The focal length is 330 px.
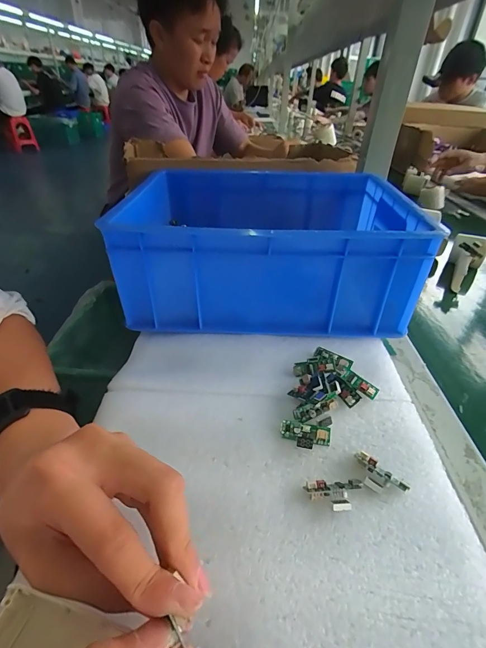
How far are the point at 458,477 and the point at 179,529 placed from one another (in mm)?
246

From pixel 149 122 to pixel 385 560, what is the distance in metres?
1.008

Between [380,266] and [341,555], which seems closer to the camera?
[341,555]

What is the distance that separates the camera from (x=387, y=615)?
0.581ft

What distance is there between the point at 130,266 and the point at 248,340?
5.82 inches

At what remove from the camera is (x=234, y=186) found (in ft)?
1.702

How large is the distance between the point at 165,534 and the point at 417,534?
6.32 inches

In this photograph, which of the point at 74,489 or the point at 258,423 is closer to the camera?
the point at 74,489

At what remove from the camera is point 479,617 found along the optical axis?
0.178 metres

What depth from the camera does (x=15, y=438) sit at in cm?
21.9

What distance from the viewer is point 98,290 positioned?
113.9 cm

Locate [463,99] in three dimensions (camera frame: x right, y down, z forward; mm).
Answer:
(1117, -1136, 1681)

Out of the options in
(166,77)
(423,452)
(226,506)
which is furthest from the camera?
(166,77)

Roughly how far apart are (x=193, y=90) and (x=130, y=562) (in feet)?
3.780

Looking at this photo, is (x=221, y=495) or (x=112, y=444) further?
(x=221, y=495)

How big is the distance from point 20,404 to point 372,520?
0.255 m

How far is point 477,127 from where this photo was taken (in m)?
1.434

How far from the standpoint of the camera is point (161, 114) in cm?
89.3

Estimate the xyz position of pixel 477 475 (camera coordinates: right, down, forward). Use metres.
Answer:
(0.197, 0.127, 0.278)

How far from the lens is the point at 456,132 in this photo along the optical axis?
1.456 m

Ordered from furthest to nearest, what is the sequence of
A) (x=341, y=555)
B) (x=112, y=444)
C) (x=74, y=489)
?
(x=341, y=555), (x=112, y=444), (x=74, y=489)

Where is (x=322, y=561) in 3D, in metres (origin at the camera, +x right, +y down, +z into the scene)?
(0.047, 0.139, 0.196)

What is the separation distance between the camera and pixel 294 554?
0.198m
